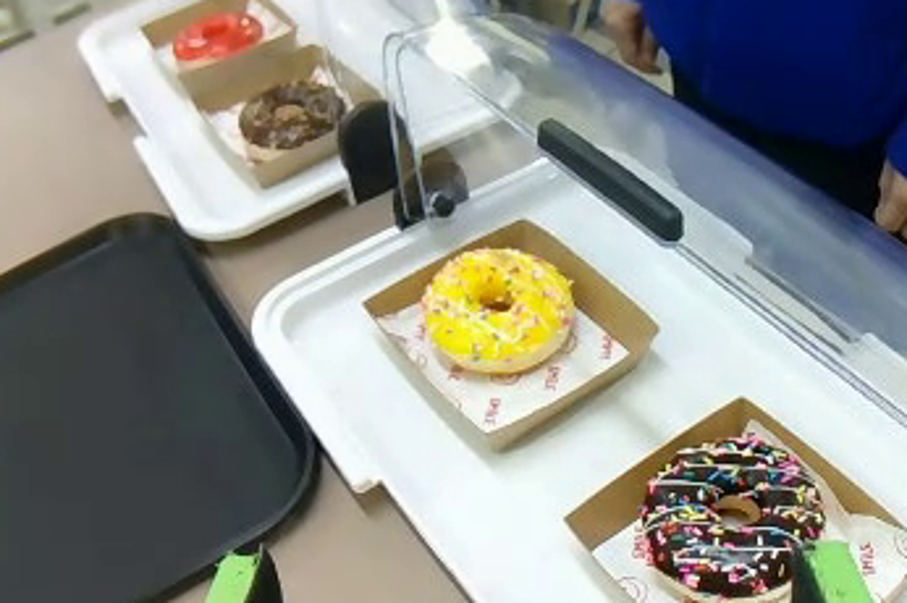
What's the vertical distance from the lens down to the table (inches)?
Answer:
17.8
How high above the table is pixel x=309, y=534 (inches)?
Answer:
0.0
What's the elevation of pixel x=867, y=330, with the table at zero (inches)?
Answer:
6.9
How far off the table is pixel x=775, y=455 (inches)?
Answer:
1.7
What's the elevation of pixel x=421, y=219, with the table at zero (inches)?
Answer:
1.0
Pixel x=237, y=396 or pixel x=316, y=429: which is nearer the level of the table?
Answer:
pixel x=237, y=396
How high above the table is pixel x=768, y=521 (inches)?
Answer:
1.6
